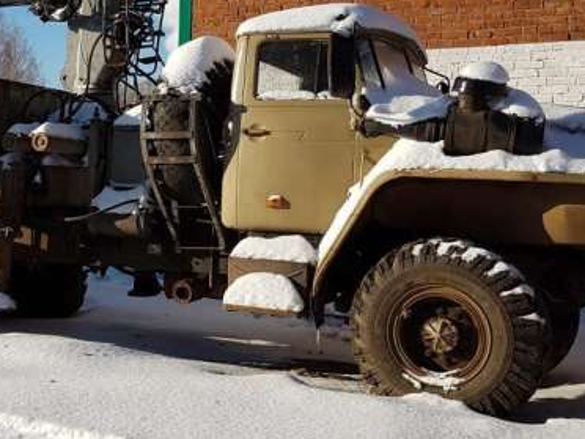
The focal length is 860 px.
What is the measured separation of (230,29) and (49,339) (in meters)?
6.11

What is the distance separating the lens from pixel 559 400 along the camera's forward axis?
5.95m

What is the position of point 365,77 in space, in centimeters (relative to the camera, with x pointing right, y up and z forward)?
(48, 95, 584)

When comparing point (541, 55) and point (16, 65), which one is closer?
point (541, 55)

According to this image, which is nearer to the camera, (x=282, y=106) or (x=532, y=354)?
(x=532, y=354)

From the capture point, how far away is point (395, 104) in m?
5.46

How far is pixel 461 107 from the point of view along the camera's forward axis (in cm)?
519

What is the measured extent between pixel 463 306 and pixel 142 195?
266 cm

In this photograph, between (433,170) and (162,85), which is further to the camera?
(162,85)

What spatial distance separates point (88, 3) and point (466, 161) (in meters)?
3.80

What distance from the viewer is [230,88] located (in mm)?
6404

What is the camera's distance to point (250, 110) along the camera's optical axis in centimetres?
591

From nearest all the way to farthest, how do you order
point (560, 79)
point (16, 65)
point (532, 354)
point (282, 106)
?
point (532, 354) < point (282, 106) < point (560, 79) < point (16, 65)

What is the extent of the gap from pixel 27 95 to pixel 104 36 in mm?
825

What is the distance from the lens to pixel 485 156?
5.13 metres

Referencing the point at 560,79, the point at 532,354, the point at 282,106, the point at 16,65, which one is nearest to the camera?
the point at 532,354

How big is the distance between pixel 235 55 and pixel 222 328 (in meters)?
2.89

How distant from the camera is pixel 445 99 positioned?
544 centimetres

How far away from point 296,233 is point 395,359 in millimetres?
1130

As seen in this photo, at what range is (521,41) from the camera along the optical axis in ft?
32.8

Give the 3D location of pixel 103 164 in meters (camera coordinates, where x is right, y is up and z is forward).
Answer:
(-1.56, 0.45, 6.93)

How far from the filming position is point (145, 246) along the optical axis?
6.60 m

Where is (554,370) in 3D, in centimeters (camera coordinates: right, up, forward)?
(194, -113, 686)
